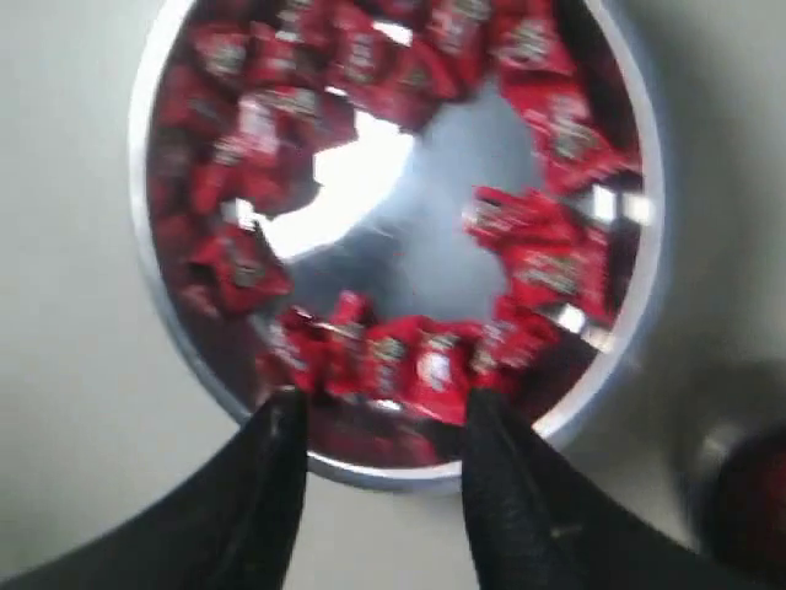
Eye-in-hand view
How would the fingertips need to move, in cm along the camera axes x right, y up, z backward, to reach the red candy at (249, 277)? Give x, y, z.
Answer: (-6.7, 2.8, -16.7)
